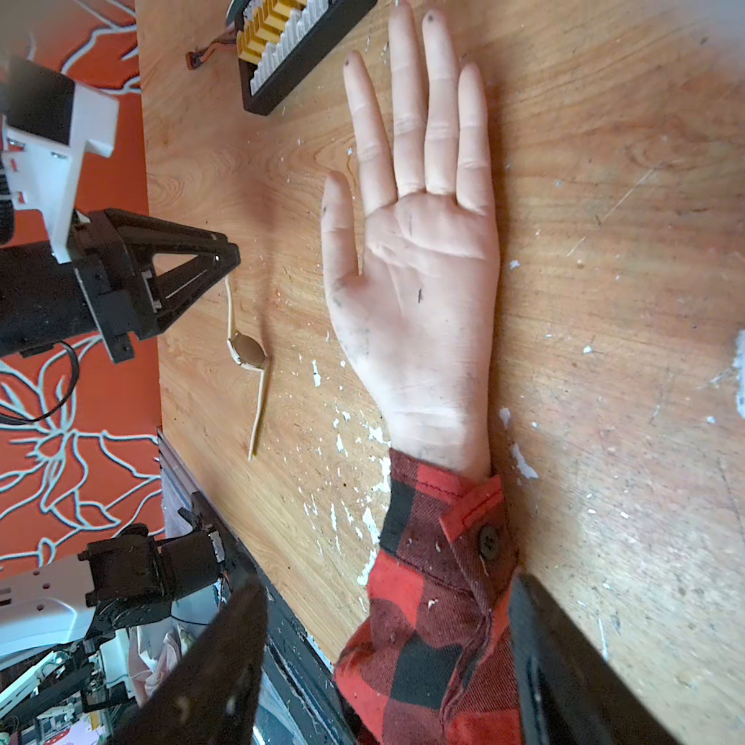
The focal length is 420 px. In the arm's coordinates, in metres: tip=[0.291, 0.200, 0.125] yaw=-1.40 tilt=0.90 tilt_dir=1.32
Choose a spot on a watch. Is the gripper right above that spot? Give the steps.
Watch: at (244, 351)
Going straight down, the gripper lands at: (602, 473)
Offset right in the image ~ -0.316 m
Offset up in the image ~ 0.019 m
Image right, in the arm's axes = (cos(yaw), sin(yaw)) = (cos(-1.40), sin(-1.40)) = (0.170, -0.985)
Image up, in the arm's axes = (-sin(yaw), cos(yaw)) = (0.985, 0.170)
Move = offset right * image right + offset up * image up = -0.316 * (0.170, -0.985) + 0.019 * (0.985, 0.170) = (-0.035, 0.314) m
New position = tip + move = (0.291, 0.200) + (-0.035, 0.314) = (0.256, 0.514) m
Distance to move = sqrt((-0.035)**2 + 0.314**2) = 0.316 m
Lined up (within 0.02 m)? 0.316 >= 0.02, so no
